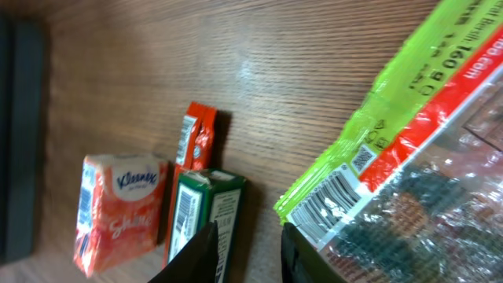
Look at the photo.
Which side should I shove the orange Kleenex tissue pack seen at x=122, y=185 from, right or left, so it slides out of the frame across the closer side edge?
right
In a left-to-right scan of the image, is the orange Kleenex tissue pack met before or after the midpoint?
before
